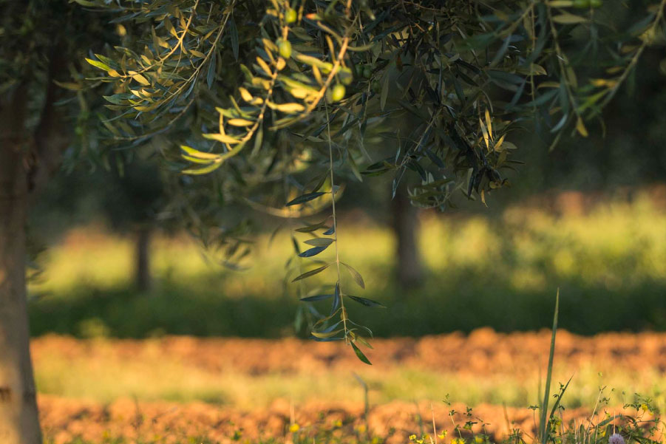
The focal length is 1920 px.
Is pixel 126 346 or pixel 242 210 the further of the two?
pixel 126 346

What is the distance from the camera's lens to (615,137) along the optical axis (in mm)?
26122

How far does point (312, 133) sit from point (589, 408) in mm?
5605

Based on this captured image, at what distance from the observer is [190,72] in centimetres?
690

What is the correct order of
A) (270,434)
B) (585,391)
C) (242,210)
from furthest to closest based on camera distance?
(242,210), (585,391), (270,434)

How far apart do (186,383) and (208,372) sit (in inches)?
155

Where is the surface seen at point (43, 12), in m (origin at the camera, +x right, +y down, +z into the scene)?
(-1.51, -1.09, 10.12)

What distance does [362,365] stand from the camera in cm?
2253

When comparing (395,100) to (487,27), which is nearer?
(487,27)

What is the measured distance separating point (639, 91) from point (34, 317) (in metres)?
14.6

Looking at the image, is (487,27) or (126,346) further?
(126,346)

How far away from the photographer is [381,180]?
33.6 metres

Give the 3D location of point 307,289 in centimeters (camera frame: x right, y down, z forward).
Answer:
(-18, 48, 1370)

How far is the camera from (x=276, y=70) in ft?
19.3

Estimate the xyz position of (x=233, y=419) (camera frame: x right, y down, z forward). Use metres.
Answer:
(-0.68, 1.37, 13.40)

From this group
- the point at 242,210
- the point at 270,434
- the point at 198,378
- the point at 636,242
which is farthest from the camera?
the point at 636,242

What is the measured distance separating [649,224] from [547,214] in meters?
15.0

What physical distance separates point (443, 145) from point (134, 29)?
242cm

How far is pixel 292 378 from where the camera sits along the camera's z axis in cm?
2030

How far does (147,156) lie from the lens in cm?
1290

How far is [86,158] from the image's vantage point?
10879 millimetres

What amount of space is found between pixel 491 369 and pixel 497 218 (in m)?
13.3

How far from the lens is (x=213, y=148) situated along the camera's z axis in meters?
8.64
